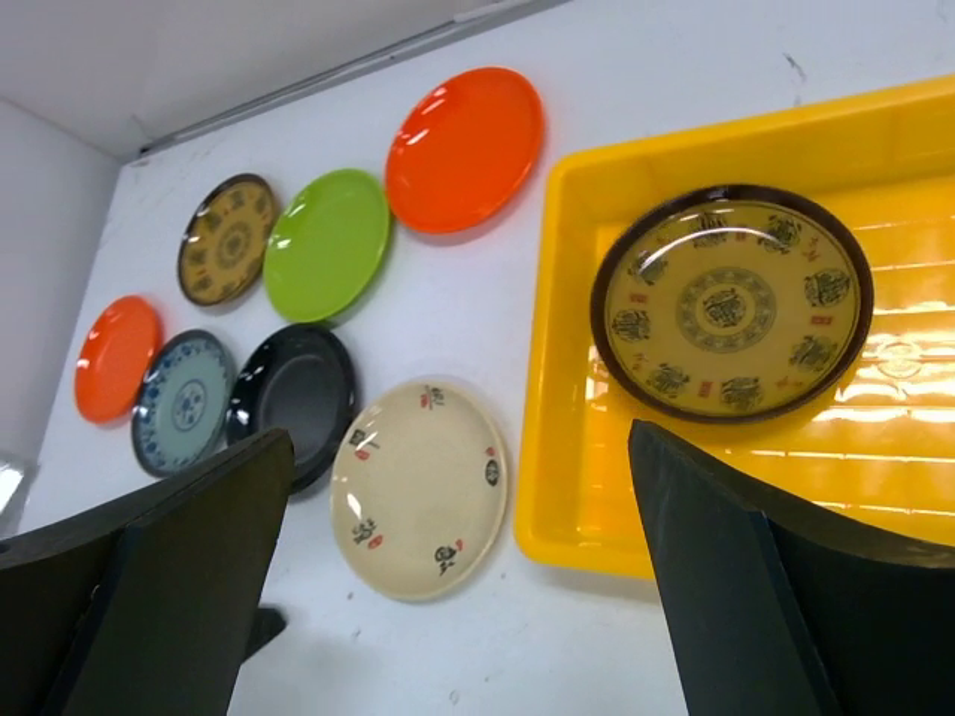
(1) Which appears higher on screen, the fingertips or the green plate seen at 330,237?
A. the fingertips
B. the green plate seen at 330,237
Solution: B
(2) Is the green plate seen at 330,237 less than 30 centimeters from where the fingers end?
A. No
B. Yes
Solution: A
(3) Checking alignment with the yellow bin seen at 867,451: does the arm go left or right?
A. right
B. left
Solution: A
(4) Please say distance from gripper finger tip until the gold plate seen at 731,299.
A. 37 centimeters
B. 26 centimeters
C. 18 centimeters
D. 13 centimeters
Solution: B
